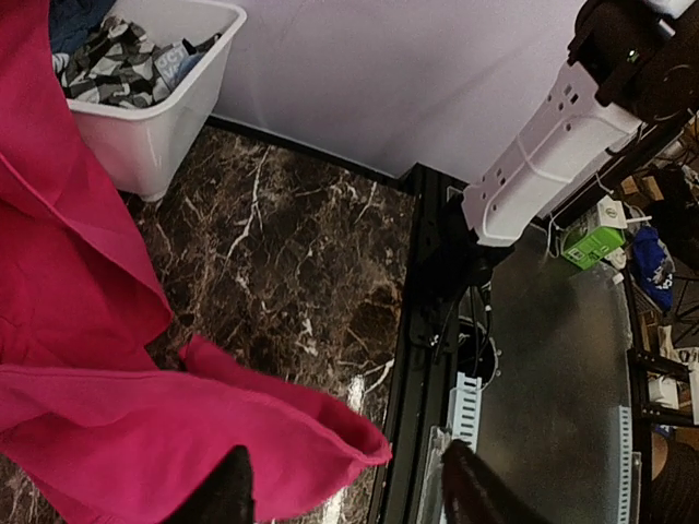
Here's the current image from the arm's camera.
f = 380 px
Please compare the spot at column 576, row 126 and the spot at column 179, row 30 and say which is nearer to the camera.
The spot at column 576, row 126, by the look of it.
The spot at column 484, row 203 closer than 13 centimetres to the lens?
no
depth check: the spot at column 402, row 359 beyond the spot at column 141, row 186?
yes
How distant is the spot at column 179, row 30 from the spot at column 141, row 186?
Roughly 24.3 centimetres.
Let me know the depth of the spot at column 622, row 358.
The spot at column 622, row 358 sits about 54.2 centimetres away.
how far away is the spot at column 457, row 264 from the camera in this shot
Maybe 37.2 centimetres.
